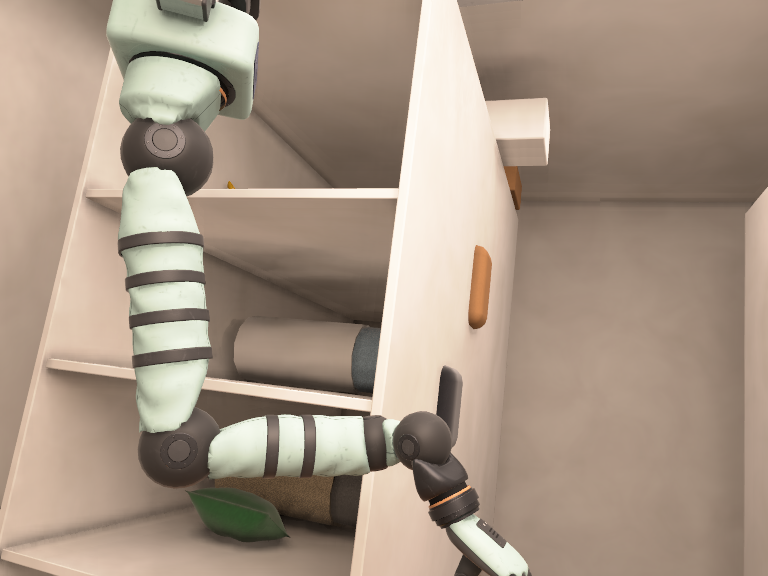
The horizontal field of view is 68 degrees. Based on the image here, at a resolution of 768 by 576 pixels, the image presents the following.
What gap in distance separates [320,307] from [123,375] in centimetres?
144.8

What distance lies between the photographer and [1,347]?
167.3 centimetres

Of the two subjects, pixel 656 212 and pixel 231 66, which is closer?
pixel 231 66

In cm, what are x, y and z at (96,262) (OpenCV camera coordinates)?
(-71.6, -6.3, 141.1)

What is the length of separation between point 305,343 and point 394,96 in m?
0.836

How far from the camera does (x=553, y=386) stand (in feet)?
10.666

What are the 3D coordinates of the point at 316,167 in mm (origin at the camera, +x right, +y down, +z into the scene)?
(-294, -525, 2471)

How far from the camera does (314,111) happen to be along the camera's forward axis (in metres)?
1.973

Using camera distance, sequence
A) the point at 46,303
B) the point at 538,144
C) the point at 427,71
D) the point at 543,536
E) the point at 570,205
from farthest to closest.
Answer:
the point at 570,205 > the point at 543,536 > the point at 538,144 > the point at 46,303 > the point at 427,71

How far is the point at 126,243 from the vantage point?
69.0 cm

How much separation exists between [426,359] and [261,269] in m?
0.891

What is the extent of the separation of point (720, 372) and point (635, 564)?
1097 millimetres

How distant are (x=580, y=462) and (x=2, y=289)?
9.212ft

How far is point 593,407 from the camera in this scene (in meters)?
3.161

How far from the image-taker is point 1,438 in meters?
1.689

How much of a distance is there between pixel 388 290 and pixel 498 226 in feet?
4.200

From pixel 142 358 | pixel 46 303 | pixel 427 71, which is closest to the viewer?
pixel 142 358

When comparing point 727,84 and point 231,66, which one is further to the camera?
point 727,84

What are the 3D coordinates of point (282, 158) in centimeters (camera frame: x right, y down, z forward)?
(-40.0, -51.1, 223.6)

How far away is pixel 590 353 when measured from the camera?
3.228m

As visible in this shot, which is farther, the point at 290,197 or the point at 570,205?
the point at 570,205

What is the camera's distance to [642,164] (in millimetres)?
2854

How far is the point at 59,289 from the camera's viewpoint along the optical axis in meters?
1.317
